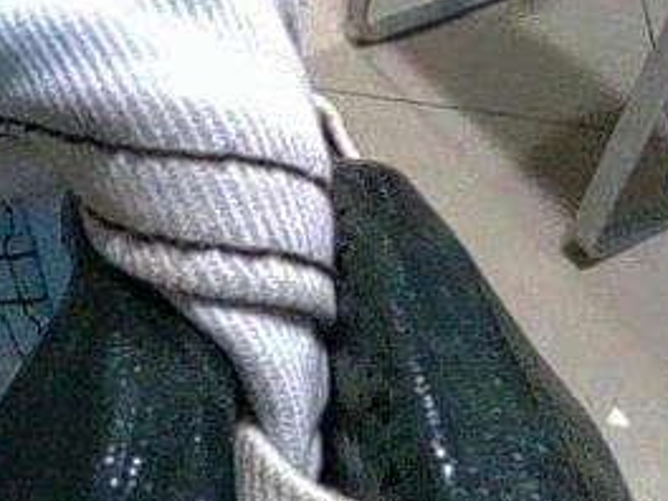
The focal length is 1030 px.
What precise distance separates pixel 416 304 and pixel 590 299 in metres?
0.997

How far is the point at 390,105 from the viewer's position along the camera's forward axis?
117.5cm

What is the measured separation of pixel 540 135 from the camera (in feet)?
3.826

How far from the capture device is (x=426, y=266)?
7.1 centimetres

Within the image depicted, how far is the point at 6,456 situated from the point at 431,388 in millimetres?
26

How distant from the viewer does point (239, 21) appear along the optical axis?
67 millimetres

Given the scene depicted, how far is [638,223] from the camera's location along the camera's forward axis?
3.564 feet

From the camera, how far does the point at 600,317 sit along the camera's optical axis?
3.369 feet

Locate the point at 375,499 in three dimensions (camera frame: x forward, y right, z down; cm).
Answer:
(6.5, 0.2, 1.5)

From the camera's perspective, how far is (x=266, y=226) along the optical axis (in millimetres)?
67

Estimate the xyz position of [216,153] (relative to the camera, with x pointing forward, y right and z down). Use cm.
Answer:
(6.5, -0.8, -0.6)

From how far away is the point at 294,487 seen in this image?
0.066m

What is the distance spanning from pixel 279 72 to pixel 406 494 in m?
0.028

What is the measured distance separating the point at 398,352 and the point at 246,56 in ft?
0.070

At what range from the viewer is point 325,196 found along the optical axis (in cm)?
7.1

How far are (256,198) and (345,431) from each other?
16 mm

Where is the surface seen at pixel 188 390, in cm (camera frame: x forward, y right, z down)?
(6.2, -0.9, 0.8)
